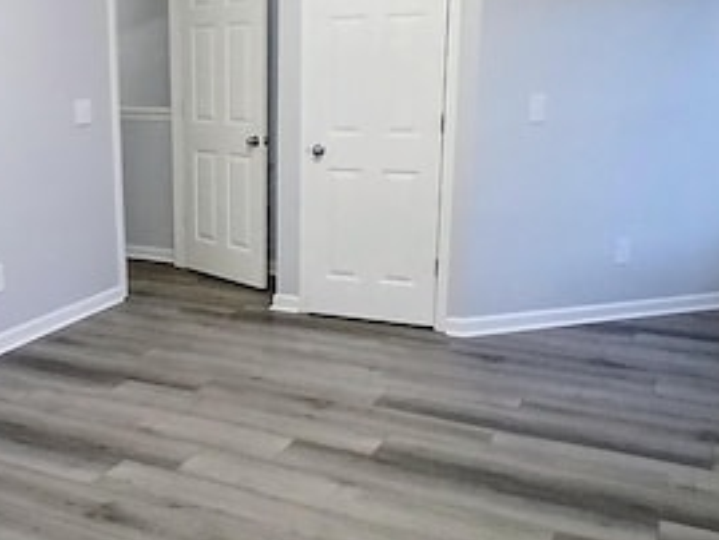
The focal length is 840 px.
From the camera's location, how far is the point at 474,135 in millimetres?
4239

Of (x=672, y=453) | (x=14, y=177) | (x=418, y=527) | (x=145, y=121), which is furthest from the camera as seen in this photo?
(x=145, y=121)

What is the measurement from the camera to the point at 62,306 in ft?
14.2

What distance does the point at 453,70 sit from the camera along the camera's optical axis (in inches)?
165

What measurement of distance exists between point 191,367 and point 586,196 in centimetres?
220

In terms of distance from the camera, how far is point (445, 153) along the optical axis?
4301 millimetres

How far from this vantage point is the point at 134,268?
560 cm

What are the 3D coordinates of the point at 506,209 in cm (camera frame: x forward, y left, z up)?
(438, -70, 31)

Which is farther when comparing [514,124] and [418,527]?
[514,124]

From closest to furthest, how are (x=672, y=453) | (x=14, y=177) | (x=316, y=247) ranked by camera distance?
(x=672, y=453) < (x=14, y=177) < (x=316, y=247)

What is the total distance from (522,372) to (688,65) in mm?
1874

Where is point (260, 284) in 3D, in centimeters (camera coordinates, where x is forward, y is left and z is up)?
(516, 63, -9)

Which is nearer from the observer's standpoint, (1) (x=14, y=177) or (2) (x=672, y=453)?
(2) (x=672, y=453)

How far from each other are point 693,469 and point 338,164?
7.28 feet

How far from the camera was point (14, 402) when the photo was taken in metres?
3.33

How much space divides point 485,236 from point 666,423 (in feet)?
4.25

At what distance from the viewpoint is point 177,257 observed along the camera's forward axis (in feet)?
18.6

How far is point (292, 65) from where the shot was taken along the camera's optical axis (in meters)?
4.42

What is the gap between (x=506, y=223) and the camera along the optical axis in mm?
4395

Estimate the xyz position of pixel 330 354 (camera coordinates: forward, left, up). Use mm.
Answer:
(4063, 164, -401)

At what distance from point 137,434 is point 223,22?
9.23 ft

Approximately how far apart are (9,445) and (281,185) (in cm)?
217
